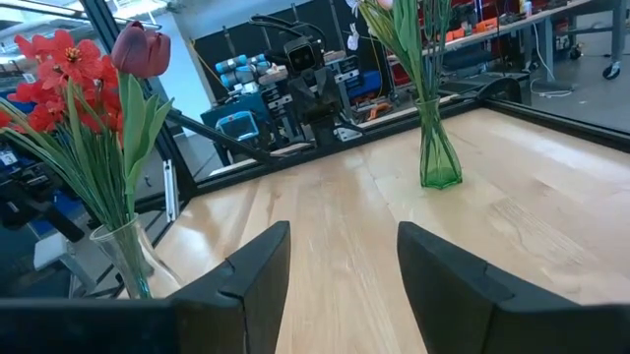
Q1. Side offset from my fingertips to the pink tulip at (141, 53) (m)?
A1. left 0.175 m

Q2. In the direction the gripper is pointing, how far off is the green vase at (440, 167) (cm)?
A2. 34.6 cm

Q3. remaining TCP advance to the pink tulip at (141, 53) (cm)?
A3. 22.1 cm

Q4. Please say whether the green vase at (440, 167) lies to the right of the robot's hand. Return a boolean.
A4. true

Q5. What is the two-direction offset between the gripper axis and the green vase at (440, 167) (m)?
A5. right 0.170 m and down 0.091 m

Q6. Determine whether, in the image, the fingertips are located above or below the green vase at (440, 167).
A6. below

